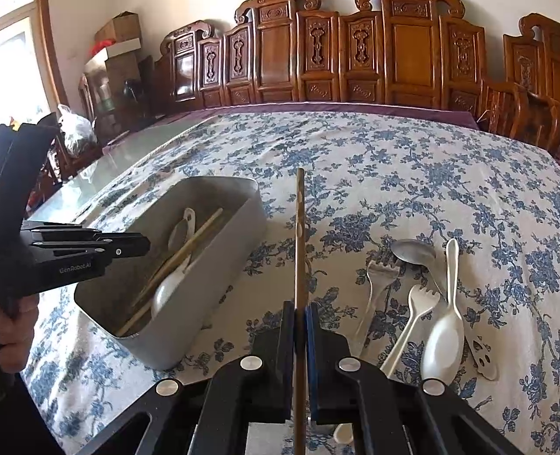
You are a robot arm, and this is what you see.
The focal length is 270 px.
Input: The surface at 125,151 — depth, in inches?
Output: 29.9 inches
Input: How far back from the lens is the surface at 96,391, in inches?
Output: 6.6 inches
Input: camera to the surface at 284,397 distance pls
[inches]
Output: 2.6 inches
